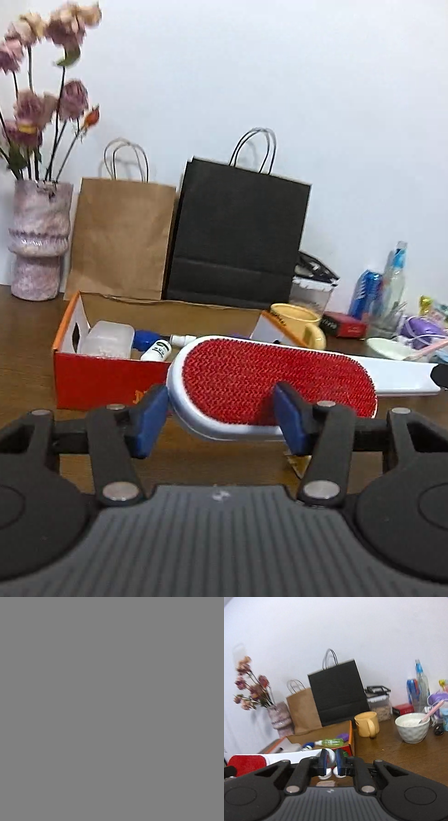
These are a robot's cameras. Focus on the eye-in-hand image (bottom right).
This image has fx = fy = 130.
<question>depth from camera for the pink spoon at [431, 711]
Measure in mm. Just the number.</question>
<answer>308</answer>
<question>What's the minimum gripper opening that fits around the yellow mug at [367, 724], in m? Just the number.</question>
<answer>0.090</answer>
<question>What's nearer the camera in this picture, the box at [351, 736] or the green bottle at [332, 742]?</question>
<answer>box</answer>
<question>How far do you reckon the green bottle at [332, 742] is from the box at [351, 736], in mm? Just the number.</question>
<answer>120</answer>
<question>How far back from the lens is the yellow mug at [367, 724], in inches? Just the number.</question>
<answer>18.2</answer>
